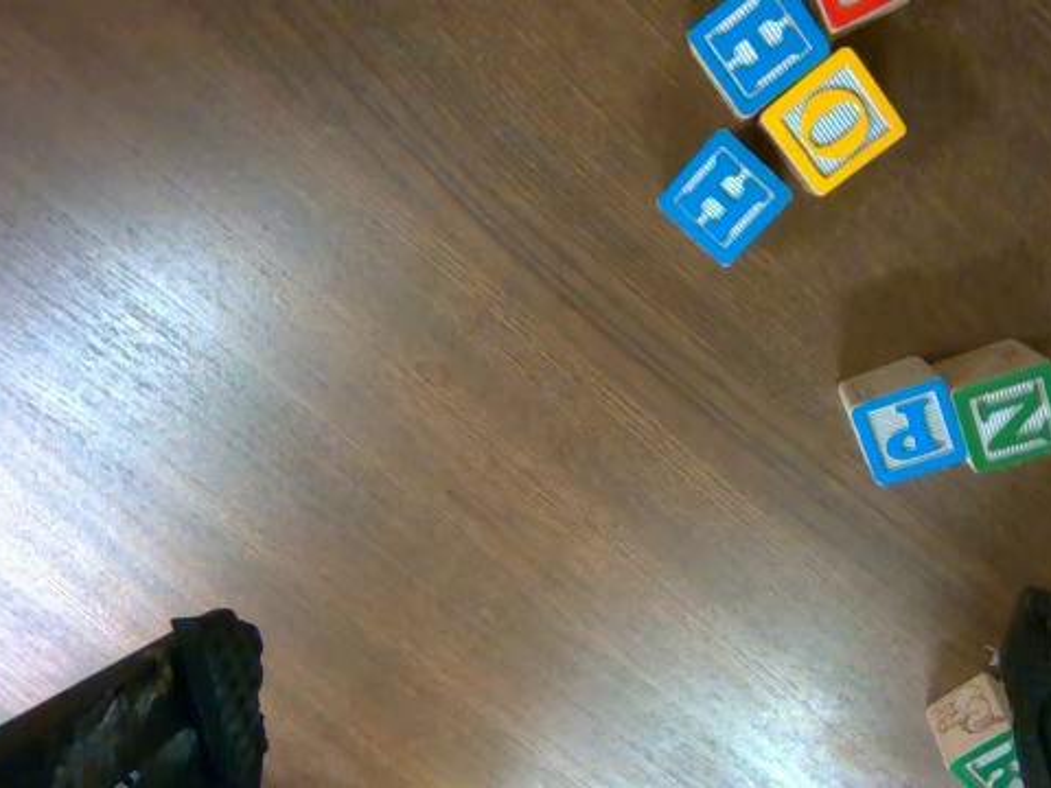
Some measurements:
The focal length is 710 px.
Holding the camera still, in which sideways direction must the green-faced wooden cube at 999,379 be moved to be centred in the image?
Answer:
left
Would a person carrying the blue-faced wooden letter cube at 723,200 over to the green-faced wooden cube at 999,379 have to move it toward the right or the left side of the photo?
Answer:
right
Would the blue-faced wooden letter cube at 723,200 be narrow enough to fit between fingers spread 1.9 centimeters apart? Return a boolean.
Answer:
False
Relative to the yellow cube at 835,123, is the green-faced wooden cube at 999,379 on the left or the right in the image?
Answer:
right
